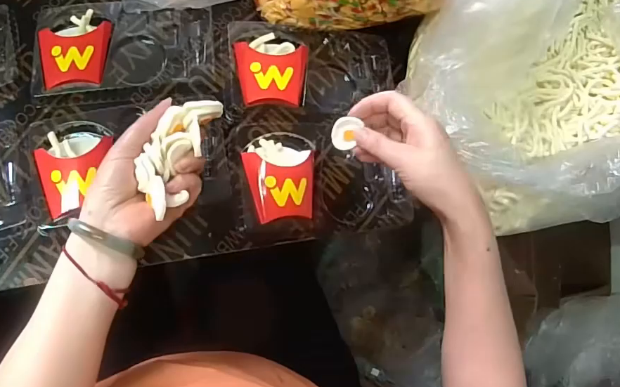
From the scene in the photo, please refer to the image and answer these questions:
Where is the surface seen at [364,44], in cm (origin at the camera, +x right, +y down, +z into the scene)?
(7.1, -18.9, 52.0)

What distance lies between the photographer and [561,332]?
1.157m

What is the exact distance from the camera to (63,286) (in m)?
0.280

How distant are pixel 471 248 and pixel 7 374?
38.9 centimetres

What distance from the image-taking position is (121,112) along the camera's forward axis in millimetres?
412

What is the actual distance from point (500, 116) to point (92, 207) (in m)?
0.463

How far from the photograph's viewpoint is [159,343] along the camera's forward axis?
604mm

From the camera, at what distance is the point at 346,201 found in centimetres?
48.1

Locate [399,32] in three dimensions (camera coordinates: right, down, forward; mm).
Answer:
(124, -219, 545)

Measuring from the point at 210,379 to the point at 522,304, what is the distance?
747 millimetres

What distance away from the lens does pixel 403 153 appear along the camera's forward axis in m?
0.363

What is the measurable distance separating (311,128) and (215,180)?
0.127 metres

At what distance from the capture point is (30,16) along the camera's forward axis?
0.402 m

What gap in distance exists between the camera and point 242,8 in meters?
0.487

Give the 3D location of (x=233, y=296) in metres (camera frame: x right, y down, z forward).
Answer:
(-0.108, 0.145, 0.591)

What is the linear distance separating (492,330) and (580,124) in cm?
32.3

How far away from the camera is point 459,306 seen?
1.154 ft

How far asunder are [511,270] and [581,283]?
1.984 ft
